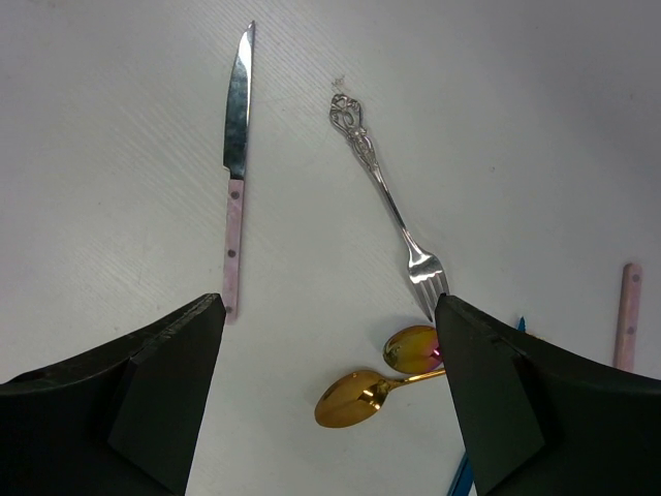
Pick the item nearer the photo's right edge: the pink-handled knife @ (232,207) or the silver fork @ (387,197)?
Answer: the silver fork
Hand placement for shoving the pink-handled knife @ (232,207) toward the gripper: right or left side of it, from the camera's view?
Answer: left
If the pink handle @ (627,315) were pushed to the right in the image, would it end up nearer the photo's centre?
Answer: no
Would it be a mistake to describe the pink handle @ (627,315) as being to the right of the silver fork @ (387,197) in this photo?
Answer: no
